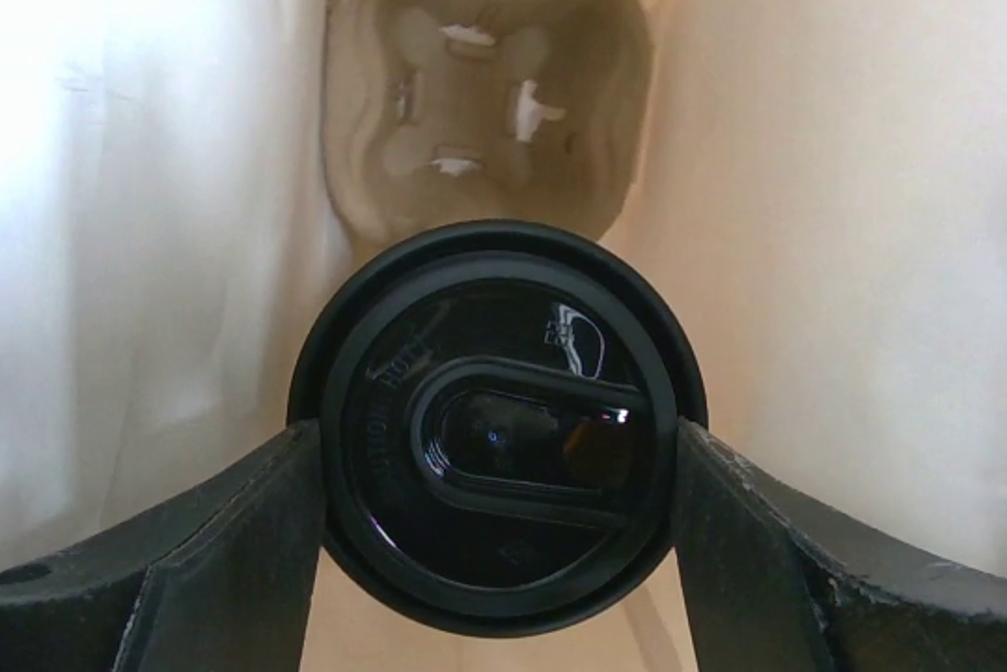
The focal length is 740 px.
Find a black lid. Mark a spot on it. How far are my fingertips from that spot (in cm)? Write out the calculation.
Where the fingertips would meet: at (498, 433), depth ≈ 14.9 cm
Black lid: at (496, 379), depth ≈ 14.6 cm
Forward = object depth - fingertip depth = 14.6 - 14.9 = -0.3 cm
Right of the fingertips ≈ 0.0 cm
Down from the fingertips ≈ -1.1 cm
Distance = √(forward² + right² + down²) = √((-0.3)² + 0.0² + (-1.1)²) = 1.1 cm
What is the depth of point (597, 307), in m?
0.148
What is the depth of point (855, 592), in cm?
6.6
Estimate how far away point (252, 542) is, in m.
0.096
